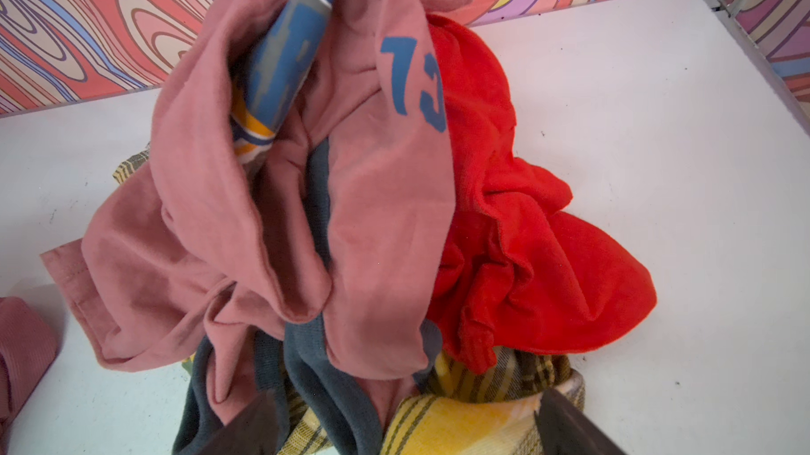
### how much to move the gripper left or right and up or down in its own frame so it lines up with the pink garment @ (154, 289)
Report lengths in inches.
It's 6.2 inches to the left and 1.1 inches down in the gripper's frame.

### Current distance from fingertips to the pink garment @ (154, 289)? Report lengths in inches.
Looks like 7.3 inches.

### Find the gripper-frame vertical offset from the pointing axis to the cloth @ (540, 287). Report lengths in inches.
The gripper's vertical error to the cloth @ (540, 287), expressed in its own frame, is 0.9 inches down.

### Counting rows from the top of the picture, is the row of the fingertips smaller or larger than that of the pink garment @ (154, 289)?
The row number is larger for the fingertips.

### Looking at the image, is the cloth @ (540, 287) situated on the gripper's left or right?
Should be right.

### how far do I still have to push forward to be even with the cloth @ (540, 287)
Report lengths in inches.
3.5 inches more.

